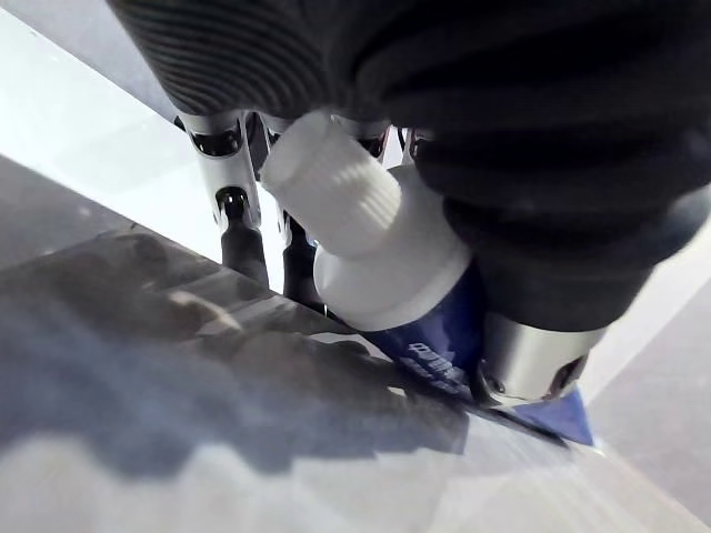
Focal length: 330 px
- Find the depth of the surface at 309,361. Round it.
- roughly 10 cm
- At what distance from the camera does the white ribbed cap at 334,182 appear? Round it.
- roughly 6 cm
- Quick one: depth of the surface at 516,352? Round it.
- roughly 7 cm
- What depth would a depth sensor at the camera report for the surface at 403,355? Round it.
- roughly 8 cm
- Estimate how far from the lens the surface at 19,223 is. Round it.
- roughly 8 cm
- Find the depth of the surface at 237,334. Round it.
- roughly 9 cm
